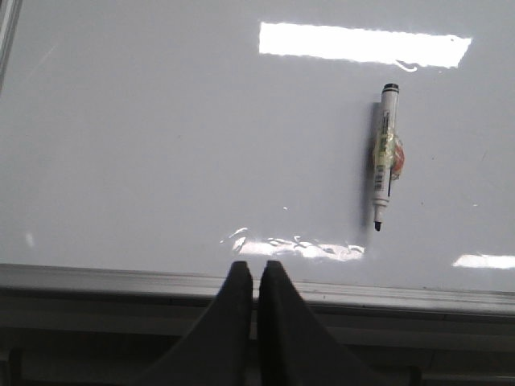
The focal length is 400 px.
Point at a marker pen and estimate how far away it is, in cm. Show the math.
Pixel: (385, 141)
Endpoints: (379, 230), (389, 83)
Apparent span = sqrt((389 - 379)**2 + (230 - 83)**2) = 147 px
Real span ~ 13.3 cm
Distance = focal length * real span / apparent span = 400 * 13.3 / 147 = 36.2 cm
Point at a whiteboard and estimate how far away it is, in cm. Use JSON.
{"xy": [166, 146], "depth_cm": 35.0}
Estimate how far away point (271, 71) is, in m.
0.378
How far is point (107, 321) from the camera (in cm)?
34.2
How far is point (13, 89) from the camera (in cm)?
34.7
